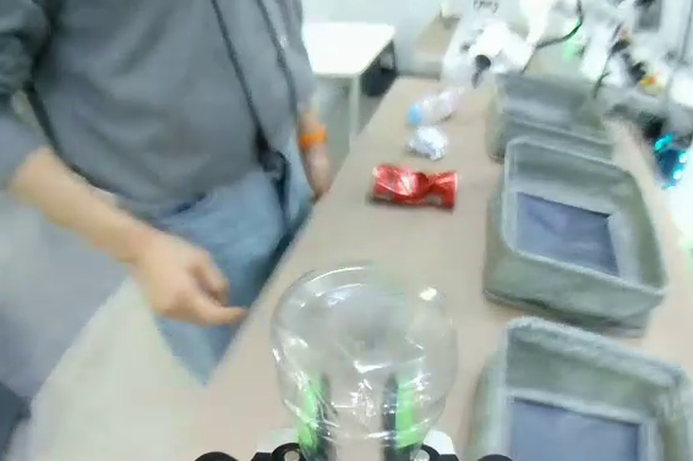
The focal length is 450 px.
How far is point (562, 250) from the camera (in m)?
0.552
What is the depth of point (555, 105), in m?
0.849
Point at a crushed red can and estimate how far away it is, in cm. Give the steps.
Pixel: (405, 186)
Opposite edges: (373, 182), (456, 191)
Span in the image = sqrt((456 - 373)^2 + (191 - 182)^2) = 83 px
True span: about 11.8 cm
Depth = focal length * true span / span in the image = 450 * 11.8 / 83 = 64.0 cm
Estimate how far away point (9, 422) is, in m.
1.257
